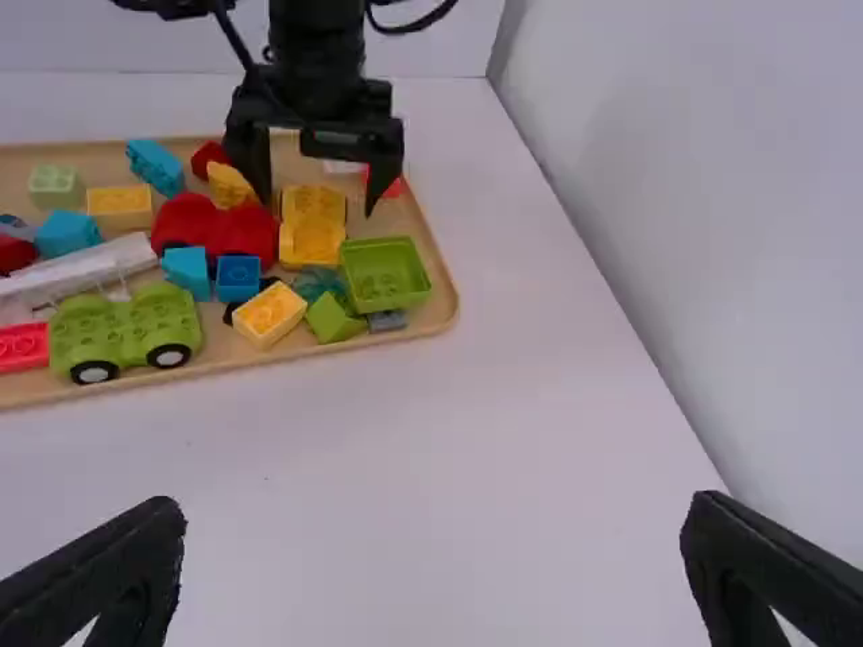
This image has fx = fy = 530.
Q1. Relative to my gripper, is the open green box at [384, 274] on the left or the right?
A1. Left, judging by the image.

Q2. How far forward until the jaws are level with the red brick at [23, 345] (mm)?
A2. Approx. 250 millimetres.

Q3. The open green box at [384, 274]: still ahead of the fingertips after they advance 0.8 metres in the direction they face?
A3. No

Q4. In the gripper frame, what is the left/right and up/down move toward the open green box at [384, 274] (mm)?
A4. Shift 43 millimetres to the left and 79 millimetres down.

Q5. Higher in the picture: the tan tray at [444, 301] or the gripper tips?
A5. The tan tray at [444, 301] is higher in the picture.

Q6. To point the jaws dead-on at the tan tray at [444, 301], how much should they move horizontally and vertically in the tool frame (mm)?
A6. To line the gripper up with the tan tray at [444, 301] in its own frame, it should move 7 millimetres to the right and 112 millimetres down.

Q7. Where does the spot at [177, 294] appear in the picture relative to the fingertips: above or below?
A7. The spot at [177, 294] appears above the fingertips in the picture.

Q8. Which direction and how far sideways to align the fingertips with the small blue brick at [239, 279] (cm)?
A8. Approximately 15.5 centimetres to the left.

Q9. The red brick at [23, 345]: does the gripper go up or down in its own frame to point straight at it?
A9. In the gripper's frame, pointing straight at the red brick at [23, 345] requires the gripper to move down.

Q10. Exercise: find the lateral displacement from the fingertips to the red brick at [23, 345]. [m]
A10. I'd say 0.286 metres to the left.

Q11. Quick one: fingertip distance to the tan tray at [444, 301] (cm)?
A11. I'd put it at 38.5 centimetres.

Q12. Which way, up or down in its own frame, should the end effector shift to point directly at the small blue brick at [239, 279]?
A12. Shift down.

